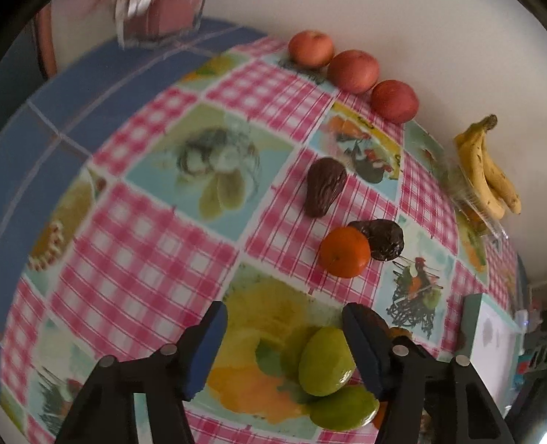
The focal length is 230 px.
Query: Guess how far the counter at pixel (139, 222) is from the lens. Use centimeters. No need to be exact. Don't use digits.
Result: Fifteen centimetres
Query: Guess how far the dark wrinkled fruit at pixel (384, 240) is from the lens. Use centimeters. No need to be exact. Don't use digits.
Result: Seventeen centimetres
Query: Guess how far the brown pear-shaped fruit at pixel (323, 192) is from the lens. Use centimeters. No need to be exact. Don't use digits.
Result: Eighteen centimetres
Query: Guess how far pixel (307, 339) is from the lens. Use centimeters. No need to be exact. Don't use digits.
Result: Fifteen centimetres
Query: Guess how far pixel (265, 142) is from the lens. Use centimeters. No need to be exact. Don't use digits.
Result: Twenty-one centimetres
Query: Guess how far pixel (111, 293) is from the lens. Use centimeters. No need to be exact. Don't use digits.
Result: Twelve centimetres
Query: If I'm looking through this camera, how far away is pixel (309, 91)? Use centimeters. No need to be exact. Don't use digits.
Result: Twenty-six centimetres
Query: Pixel (336, 202) and pixel (388, 116): which one is nearer to the camera?
Result: Pixel (336, 202)
